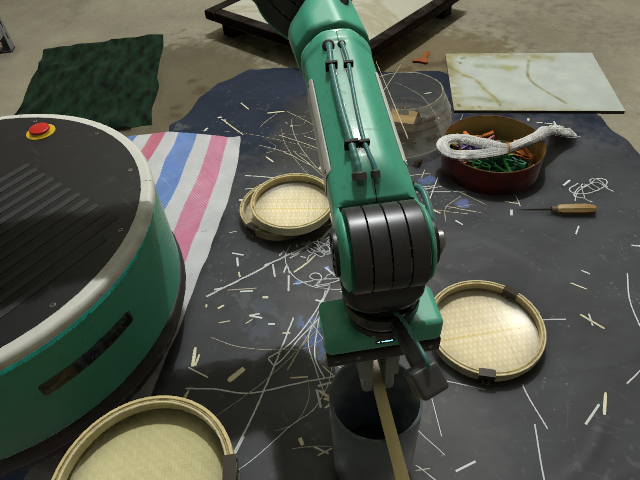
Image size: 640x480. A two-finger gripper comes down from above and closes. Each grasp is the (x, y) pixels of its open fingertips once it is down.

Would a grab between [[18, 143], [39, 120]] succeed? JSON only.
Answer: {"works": false, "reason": "slips"}

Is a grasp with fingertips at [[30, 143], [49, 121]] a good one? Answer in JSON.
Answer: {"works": true}

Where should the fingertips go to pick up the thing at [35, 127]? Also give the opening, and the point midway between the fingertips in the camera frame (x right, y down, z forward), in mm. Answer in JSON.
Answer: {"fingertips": [[23, 137], [56, 126]], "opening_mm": 55, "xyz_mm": [-476, -183, 877]}

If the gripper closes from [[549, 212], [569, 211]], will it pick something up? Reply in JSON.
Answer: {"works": false, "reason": "finger_hits_object"}

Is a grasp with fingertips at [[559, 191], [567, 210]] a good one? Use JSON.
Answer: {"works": false, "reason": "finger_hits_object"}

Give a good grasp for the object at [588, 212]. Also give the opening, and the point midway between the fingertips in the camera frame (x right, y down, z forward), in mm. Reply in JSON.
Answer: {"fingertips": [[569, 203], [577, 222]], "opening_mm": 58, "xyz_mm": [518, -56, 1053]}

